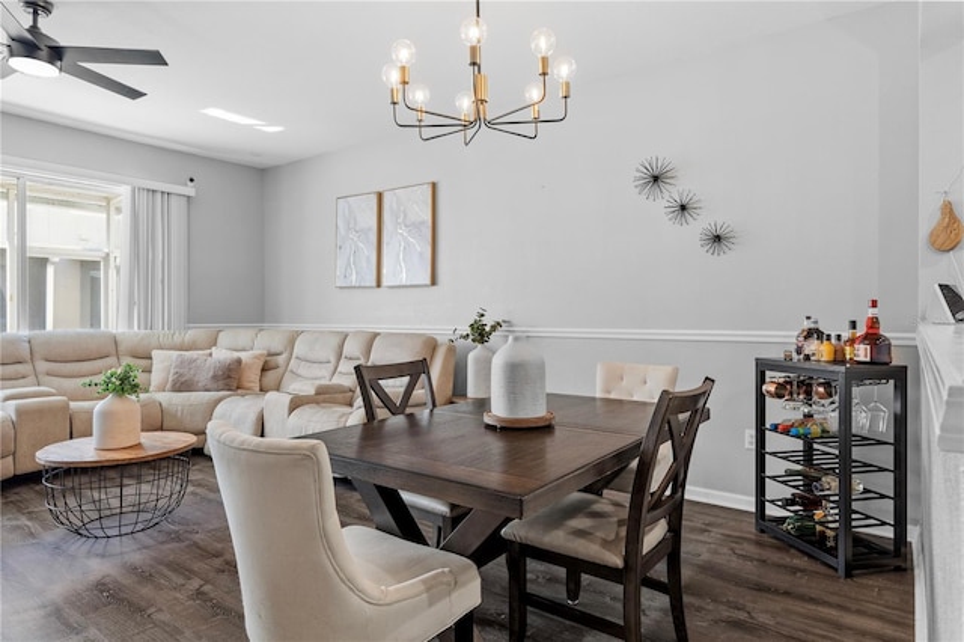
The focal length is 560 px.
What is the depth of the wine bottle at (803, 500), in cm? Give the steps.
Endpoints: (777, 500), (823, 507)
True size ≈ 22.7 cm
Apparent size = √((823 − 777)² + (507 − 500)²) = 47 px
Depth = focal length × true size ÷ apparent size = 560 × 22.7 ÷ 47 = 270.5 cm
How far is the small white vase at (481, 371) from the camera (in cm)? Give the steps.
Endpoints: (481, 345), (476, 398)
True size ≈ 37.5 cm
Apparent size = √((481 − 476)² + (398 − 345)²) = 53 px
Depth = focal length × true size ÷ apparent size = 560 × 37.5 ÷ 53 = 396.2 cm
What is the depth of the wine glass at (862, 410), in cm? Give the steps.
Endpoints: (860, 387), (860, 434)
True size ≈ 22.3 cm
Apparent size = 434 − 387 = 47 px
Depth = focal length × true size ÷ apparent size = 560 × 22.3 ÷ 47 = 265.7 cm
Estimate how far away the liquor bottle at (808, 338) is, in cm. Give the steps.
Endpoints: (815, 318), (800, 360)
True size ≈ 21.2 cm
Apparent size = √((815 − 800)² + (360 − 318)²) = 45 px
Depth = focal length × true size ÷ apparent size = 560 × 21.2 ÷ 45 = 263.8 cm
